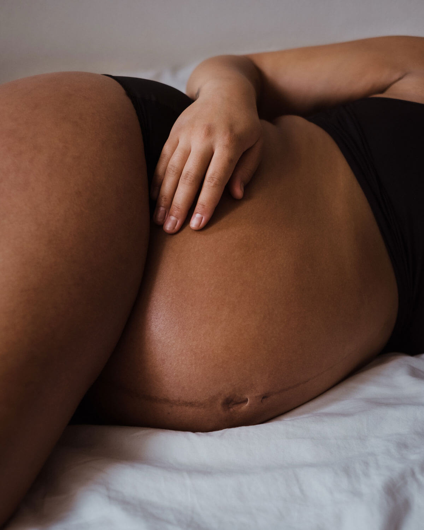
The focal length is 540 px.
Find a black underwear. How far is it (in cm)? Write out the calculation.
Location: (153, 116)
Opposite edges: (151, 80), (151, 218)
Size in pixels = 218 - 80 = 138 px
True size ≈ 15.0 cm
Depth = focal length * true size / size in pixels = 540 * 15.0 / 138 = 58.7 cm
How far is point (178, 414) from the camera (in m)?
0.52
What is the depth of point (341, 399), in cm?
55.8
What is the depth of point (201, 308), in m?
0.51
